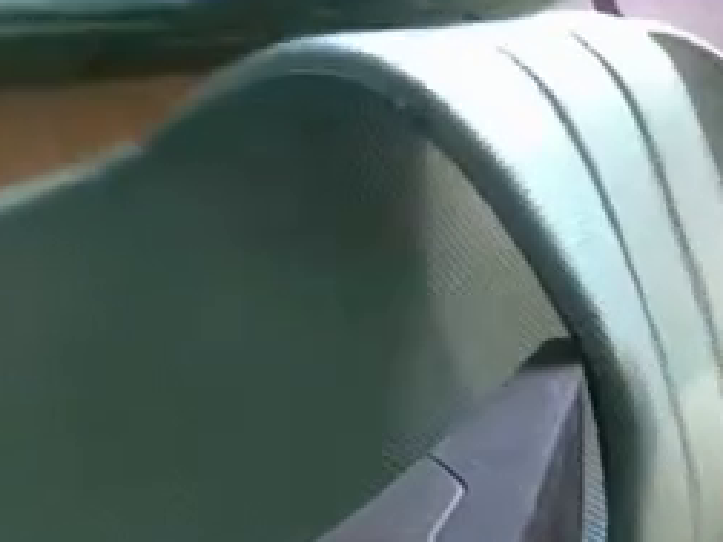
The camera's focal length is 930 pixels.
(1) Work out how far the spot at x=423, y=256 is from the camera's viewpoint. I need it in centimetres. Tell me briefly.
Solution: Roughly 14.2 cm from the viewpoint.
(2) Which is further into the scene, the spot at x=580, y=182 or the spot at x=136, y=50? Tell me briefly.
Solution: My answer is the spot at x=136, y=50.
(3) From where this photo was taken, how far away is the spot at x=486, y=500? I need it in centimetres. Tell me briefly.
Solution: Close to 6.8 cm.
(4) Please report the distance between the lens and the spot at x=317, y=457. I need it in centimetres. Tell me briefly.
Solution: Somewhere near 14.5 cm.
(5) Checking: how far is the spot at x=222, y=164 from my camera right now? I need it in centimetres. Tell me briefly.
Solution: It's roughly 15.0 cm from the lens.
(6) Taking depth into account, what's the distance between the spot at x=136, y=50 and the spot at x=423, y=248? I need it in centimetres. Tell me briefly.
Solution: Close to 6.2 cm.
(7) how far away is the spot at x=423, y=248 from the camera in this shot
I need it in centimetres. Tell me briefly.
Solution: Roughly 14.2 cm.
